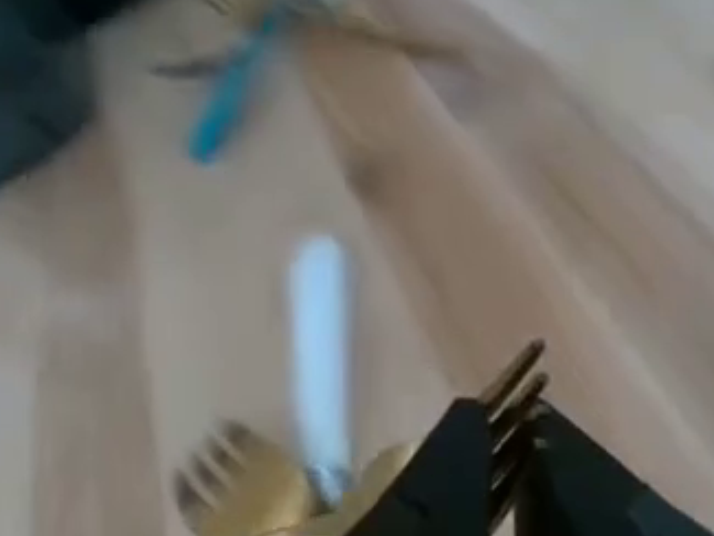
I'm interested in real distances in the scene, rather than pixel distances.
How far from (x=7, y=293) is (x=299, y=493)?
0.548ft

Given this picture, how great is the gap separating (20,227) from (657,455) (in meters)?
0.27

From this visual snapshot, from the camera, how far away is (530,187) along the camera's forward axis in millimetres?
210

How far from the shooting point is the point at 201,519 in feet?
0.59

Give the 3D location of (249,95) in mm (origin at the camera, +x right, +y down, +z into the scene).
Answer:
(-44, -72, 309)

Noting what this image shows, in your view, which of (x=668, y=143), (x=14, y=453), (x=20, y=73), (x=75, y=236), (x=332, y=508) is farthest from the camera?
(x=20, y=73)

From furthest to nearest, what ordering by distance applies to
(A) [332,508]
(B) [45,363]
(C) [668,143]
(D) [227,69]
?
(D) [227,69], (B) [45,363], (C) [668,143], (A) [332,508]

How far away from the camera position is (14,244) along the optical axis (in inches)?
11.96

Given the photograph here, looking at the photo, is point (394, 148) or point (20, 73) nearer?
point (394, 148)

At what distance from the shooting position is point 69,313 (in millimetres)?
259

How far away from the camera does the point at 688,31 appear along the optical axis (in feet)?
0.75

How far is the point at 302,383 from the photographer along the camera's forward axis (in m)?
0.20

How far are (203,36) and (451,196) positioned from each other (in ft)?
0.64

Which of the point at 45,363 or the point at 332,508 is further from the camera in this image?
the point at 45,363

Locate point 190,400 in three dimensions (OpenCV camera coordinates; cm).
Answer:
(-4.7, 3.8, 20.9)

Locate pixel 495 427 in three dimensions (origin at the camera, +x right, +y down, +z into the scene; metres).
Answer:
(0.020, 0.023, 0.099)

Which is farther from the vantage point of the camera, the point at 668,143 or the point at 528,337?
the point at 668,143

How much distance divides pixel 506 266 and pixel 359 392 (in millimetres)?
53

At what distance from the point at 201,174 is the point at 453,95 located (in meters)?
0.10

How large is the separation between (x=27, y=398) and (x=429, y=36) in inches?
7.68

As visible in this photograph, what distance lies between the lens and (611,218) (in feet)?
0.62

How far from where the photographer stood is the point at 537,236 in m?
0.20

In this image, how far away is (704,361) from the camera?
0.15 meters
